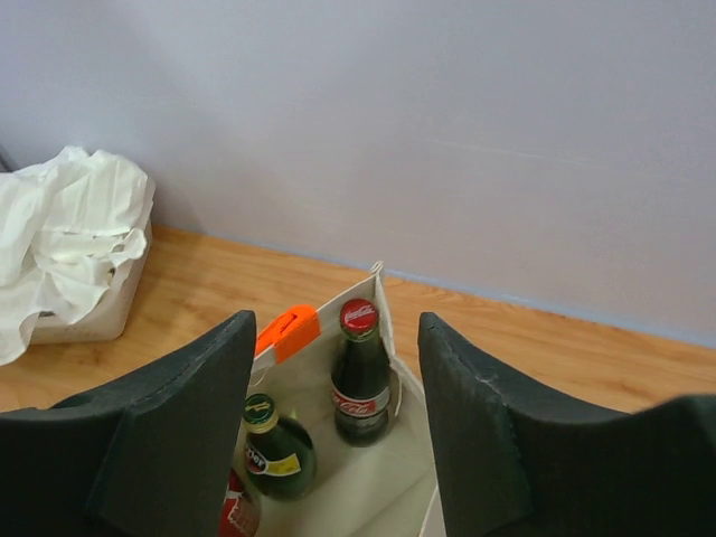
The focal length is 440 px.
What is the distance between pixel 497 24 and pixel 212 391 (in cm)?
38.5

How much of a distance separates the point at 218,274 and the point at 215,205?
10.5 centimetres

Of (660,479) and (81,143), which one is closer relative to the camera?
(660,479)

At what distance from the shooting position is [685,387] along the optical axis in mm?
527

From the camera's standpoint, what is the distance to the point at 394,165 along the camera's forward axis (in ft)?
1.656

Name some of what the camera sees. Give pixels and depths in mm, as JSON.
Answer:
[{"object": "red cap", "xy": [359, 317], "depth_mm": 329}]

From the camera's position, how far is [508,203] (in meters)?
0.498

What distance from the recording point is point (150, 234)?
2.224ft

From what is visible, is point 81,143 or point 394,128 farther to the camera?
point 81,143

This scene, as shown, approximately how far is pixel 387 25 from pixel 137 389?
401 mm

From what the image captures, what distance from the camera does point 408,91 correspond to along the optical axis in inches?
17.05

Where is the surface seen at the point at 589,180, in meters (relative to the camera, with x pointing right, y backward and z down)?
(0.243, -0.448, -0.088)

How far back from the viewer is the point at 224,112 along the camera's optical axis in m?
0.520

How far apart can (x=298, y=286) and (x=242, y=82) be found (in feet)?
0.942

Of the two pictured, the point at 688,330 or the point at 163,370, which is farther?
the point at 688,330

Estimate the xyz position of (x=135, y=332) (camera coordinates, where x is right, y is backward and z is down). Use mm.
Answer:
(-301, -595, 93)

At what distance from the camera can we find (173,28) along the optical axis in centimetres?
45.6

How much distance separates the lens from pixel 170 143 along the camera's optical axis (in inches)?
23.07
